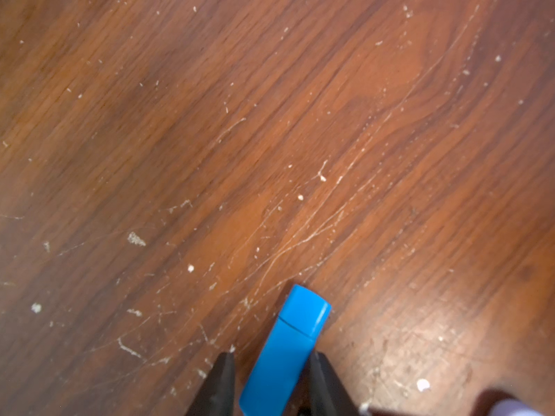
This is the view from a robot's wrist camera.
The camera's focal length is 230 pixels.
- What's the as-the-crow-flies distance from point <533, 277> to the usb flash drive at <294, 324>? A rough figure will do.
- Around 0.10 metres.
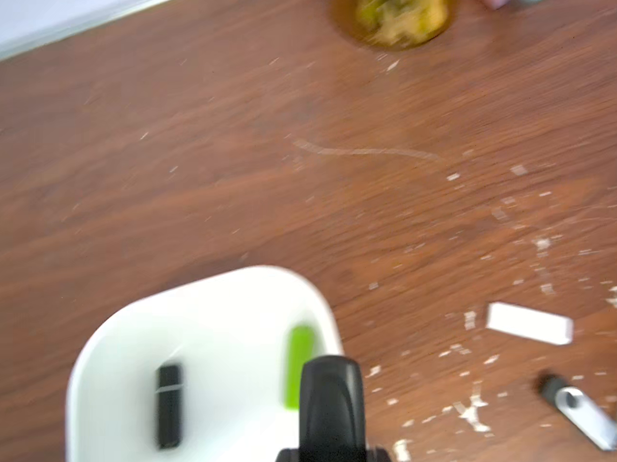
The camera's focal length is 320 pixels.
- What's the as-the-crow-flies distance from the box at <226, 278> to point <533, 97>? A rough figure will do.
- Around 0.33 metres.
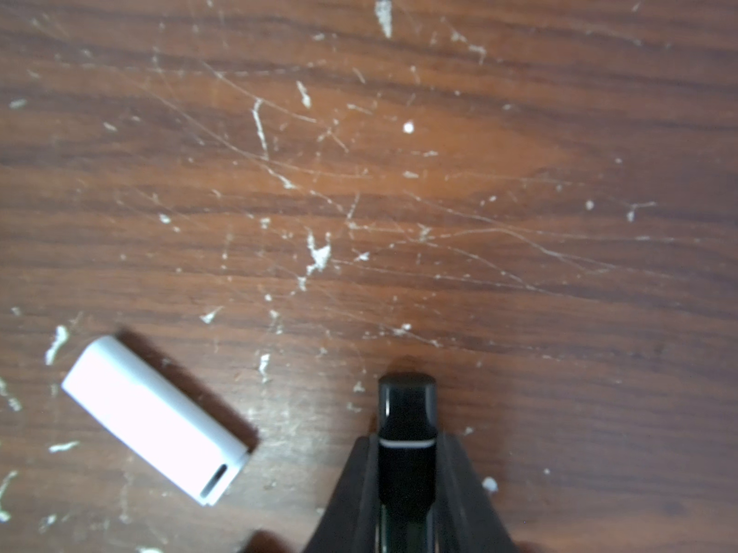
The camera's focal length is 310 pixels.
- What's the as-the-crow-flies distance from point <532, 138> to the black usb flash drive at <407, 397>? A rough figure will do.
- Around 0.08 metres.
